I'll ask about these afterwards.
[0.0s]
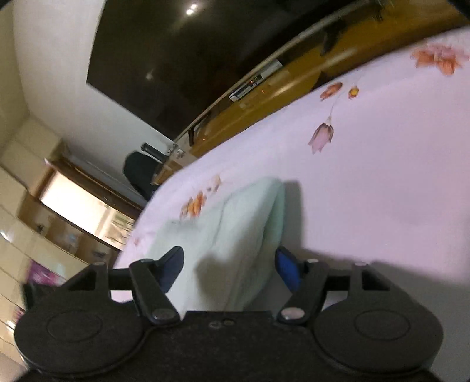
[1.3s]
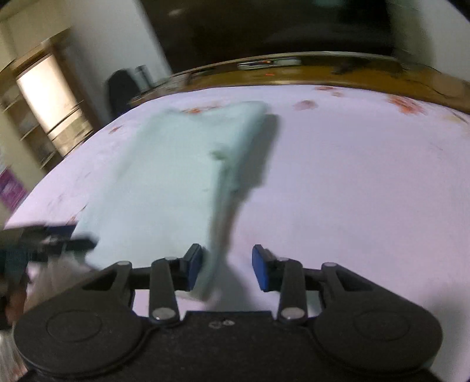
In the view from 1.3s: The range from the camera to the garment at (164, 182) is 8.0 inches.
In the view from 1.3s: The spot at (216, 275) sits 5.8 inches from the camera.
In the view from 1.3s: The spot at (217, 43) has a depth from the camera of 31.4 inches.
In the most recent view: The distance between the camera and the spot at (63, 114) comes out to 79.8 inches.
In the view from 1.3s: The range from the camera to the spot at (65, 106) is 79.3 inches.
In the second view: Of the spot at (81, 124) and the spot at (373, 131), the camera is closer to the spot at (373, 131).
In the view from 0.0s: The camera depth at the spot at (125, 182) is 105.3 inches.
